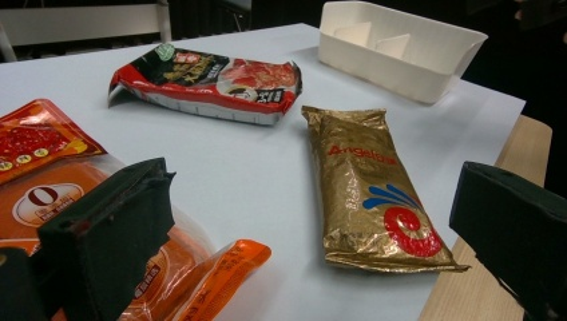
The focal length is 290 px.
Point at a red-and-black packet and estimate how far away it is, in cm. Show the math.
Pixel: (206, 83)
Edge pixels: (120, 69), (297, 96)
Apparent span = sqrt((297 - 120)**2 + (96 - 69)**2) = 179 px
Actual span ~ 19.1 cm
Depth = focal length * actual span / apparent span = 290 * 19.1 / 179 = 30.9 cm
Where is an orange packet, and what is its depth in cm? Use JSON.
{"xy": [60, 194], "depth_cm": 18.1}
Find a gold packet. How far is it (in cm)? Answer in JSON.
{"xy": [373, 186], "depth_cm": 22.0}
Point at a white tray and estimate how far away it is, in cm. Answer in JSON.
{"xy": [401, 51], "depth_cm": 50.7}
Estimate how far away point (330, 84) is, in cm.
43.9
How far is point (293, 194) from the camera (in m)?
0.241
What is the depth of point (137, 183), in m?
0.071
